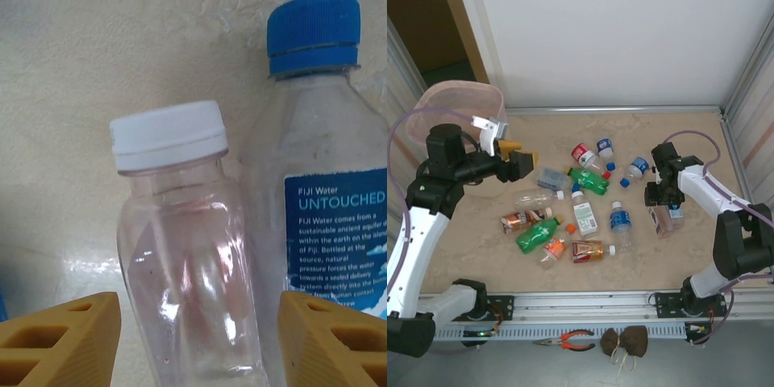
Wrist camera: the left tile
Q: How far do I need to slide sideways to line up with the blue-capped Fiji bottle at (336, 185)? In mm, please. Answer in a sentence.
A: The TCP must translate sideways to align with the blue-capped Fiji bottle at (336, 185), by 40mm right.
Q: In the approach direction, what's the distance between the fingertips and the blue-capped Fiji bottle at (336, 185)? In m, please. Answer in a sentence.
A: The fingertips would draw even with the blue-capped Fiji bottle at (336, 185) after a forward move of 0.016m.
